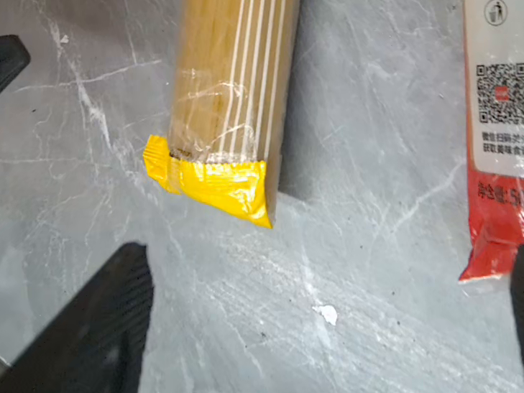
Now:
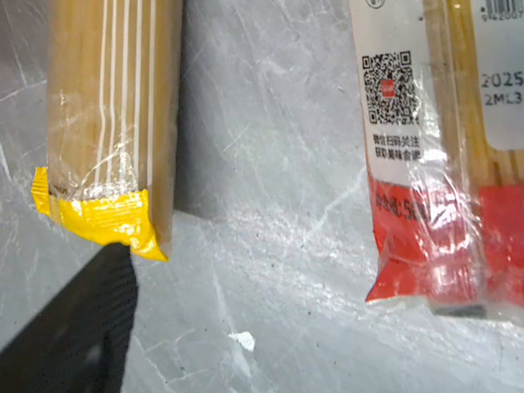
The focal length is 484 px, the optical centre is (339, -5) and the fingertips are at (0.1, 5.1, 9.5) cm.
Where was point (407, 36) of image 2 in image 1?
out of view
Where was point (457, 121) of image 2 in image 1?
out of view
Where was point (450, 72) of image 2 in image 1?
out of view
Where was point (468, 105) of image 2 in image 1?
out of view
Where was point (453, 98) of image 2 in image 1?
out of view
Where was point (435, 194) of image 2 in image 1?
out of view
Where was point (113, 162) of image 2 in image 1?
[238, 133]
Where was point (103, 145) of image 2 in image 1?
[229, 118]
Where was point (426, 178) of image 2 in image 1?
out of view
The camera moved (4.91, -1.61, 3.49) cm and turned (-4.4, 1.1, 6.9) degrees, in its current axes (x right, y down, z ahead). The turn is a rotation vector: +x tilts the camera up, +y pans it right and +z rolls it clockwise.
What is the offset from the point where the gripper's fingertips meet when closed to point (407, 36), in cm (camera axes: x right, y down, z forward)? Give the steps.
Same point in image 1: out of view, so can't triangulate
Depth by eye ≈ 16.3 cm
Right of the camera = (x - centre x) × depth / focal length = (407 - 339) × 16.3 / 484 = 2.3 cm
Down from the camera = (y - centre y) × depth / focal length = (36 - (-5)) × 16.3 / 484 = 1.4 cm
From the fingertips = (right, down, depth) - fingertips = (2.3, 1.4, 16.3) - (0.1, 5.1, 9.5) = (2.2, -3.7, 6.8) cm
Between the fingers? no
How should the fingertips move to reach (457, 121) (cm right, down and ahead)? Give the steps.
Same point in image 1: out of view, so can't triangulate
Depth by eye ≈ 15.5 cm
Right of the camera ≈ 3.8 cm
Down from the camera ≈ 3.8 cm
From the fingertips = (right, down, depth) - fingertips = (3.8, 3.8, 15.5) - (0.1, 5.1, 9.5) = (3.7, -1.3, 6.0) cm
Between the fingers? no
